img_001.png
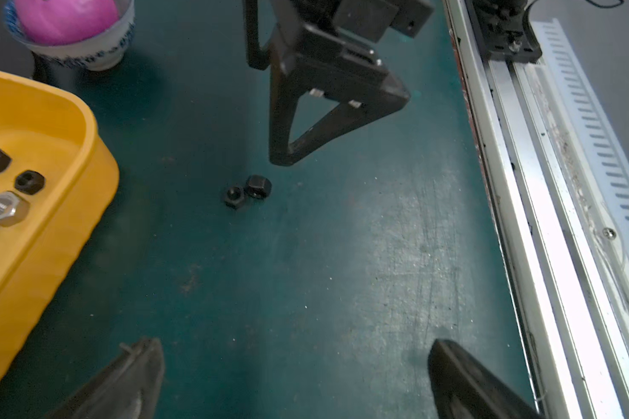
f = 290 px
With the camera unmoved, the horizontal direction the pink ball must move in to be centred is right.
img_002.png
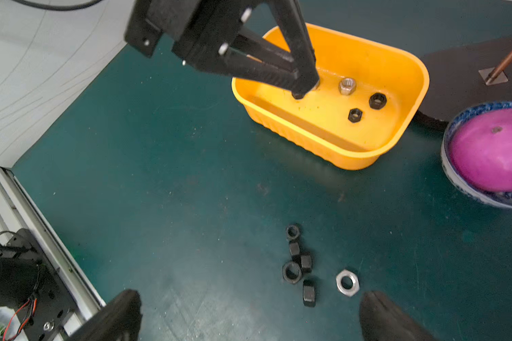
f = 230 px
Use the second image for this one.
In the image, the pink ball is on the right.
